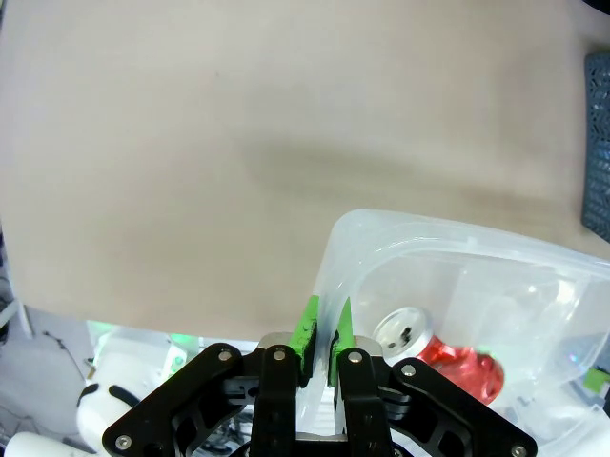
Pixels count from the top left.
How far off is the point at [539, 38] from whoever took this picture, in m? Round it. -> 0.33 meters
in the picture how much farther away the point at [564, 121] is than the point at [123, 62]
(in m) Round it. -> 0.05 meters
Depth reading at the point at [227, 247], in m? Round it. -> 0.41 meters
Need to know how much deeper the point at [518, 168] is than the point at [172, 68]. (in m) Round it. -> 0.07 meters
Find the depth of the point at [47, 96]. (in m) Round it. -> 0.32 meters
